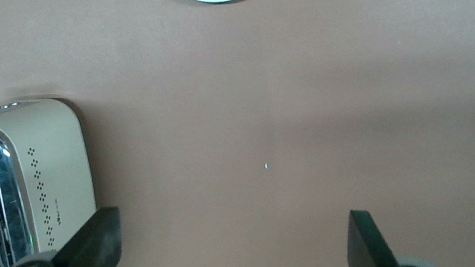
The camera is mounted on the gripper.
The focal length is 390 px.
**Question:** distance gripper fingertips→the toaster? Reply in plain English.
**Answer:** Looks like 33.7 centimetres.

